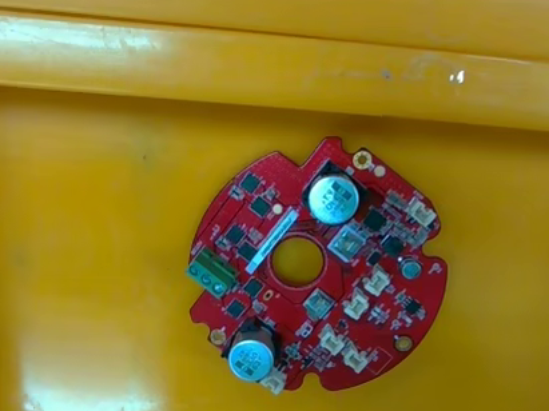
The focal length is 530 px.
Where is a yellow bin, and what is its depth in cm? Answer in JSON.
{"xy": [108, 44], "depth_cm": 11.0}
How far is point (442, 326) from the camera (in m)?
0.209
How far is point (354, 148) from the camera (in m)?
0.182
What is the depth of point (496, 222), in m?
0.194
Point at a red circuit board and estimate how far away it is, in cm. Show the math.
Pixel: (401, 314)
Endpoints: (210, 206), (431, 326)
Size in the image = √((431 − 210)² + (326 − 206)²) = 251 px
True size ≈ 9.3 cm
Depth = focal length × true size ÷ size in the image = 530 × 9.3 ÷ 251 = 19.6 cm
